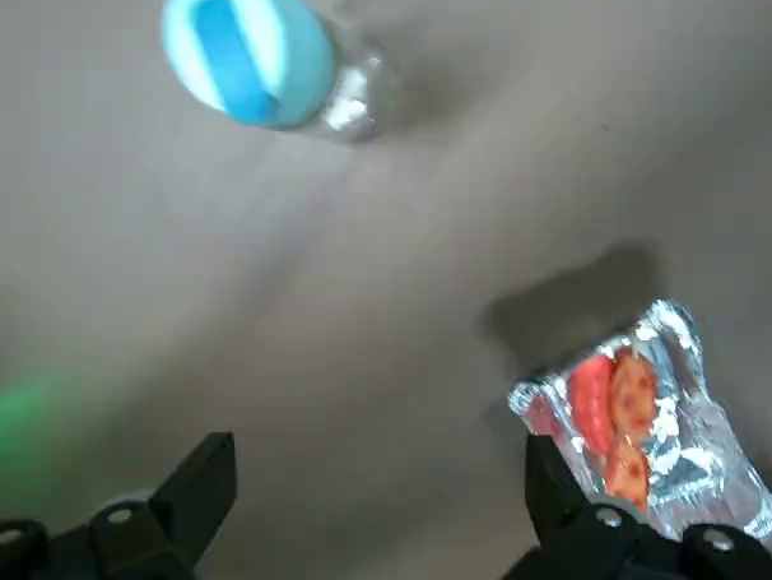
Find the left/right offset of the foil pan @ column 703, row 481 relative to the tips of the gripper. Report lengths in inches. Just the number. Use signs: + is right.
10.6
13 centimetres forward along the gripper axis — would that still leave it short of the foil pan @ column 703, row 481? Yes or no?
yes
